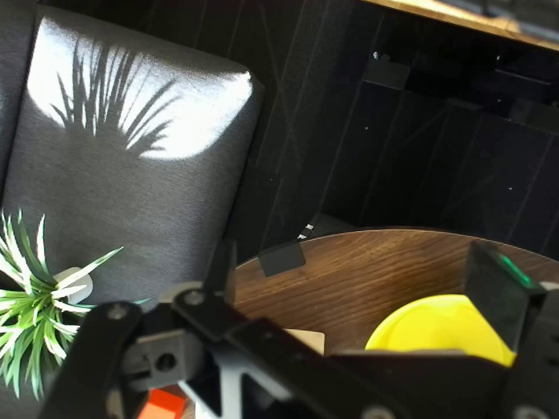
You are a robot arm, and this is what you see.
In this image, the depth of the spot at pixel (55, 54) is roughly 121.8 cm.
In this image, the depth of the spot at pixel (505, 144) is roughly 136.6 cm.
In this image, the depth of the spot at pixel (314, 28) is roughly 144.7 cm.
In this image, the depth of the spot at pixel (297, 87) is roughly 148.1 cm.
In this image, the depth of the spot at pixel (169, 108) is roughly 117.0 cm.
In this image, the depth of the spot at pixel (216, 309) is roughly 11.0 cm.
